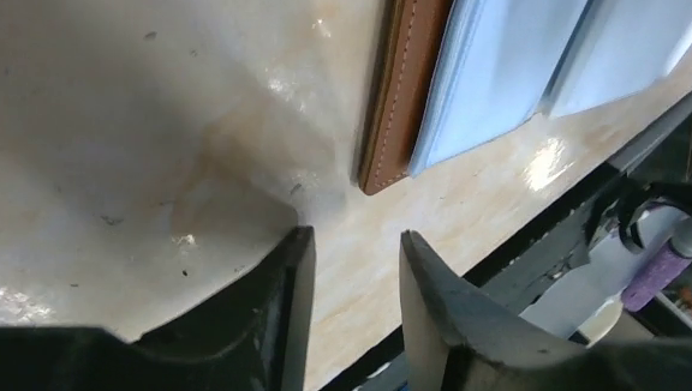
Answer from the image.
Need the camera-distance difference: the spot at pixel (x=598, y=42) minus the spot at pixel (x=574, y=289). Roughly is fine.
-14in
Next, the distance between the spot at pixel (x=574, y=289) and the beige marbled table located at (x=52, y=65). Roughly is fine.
21in
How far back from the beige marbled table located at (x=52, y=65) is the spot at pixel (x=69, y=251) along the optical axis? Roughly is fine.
1in
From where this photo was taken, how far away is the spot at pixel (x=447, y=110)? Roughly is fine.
5in
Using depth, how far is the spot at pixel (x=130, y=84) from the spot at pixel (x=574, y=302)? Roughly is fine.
24in
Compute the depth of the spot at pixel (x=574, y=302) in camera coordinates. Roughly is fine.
23in
